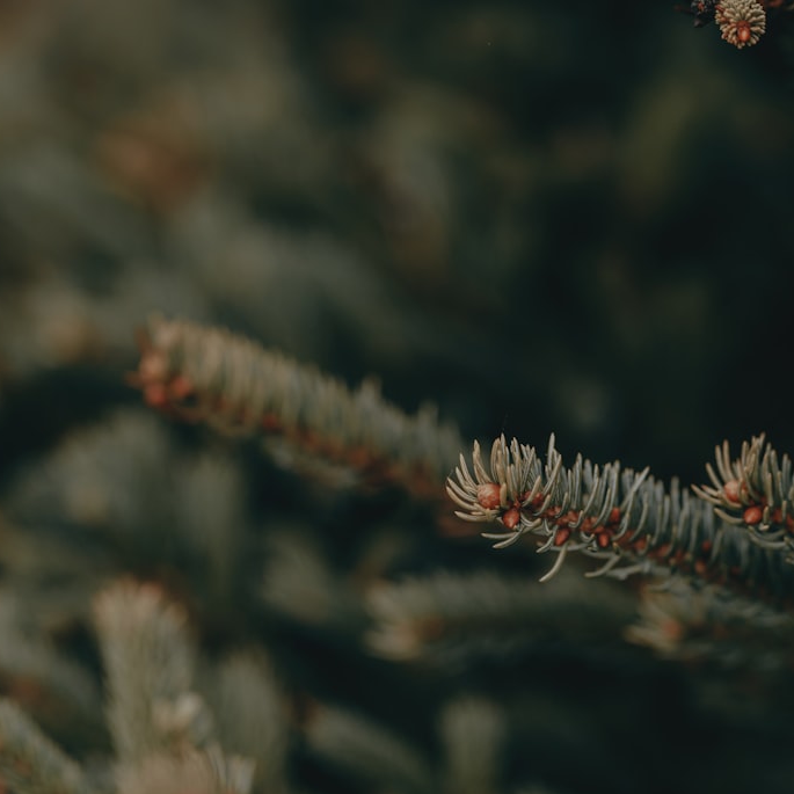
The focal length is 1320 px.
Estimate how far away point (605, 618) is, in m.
0.418
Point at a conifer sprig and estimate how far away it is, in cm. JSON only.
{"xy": [292, 406], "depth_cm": 38.4}
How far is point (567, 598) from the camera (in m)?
0.417
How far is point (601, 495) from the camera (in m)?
0.316
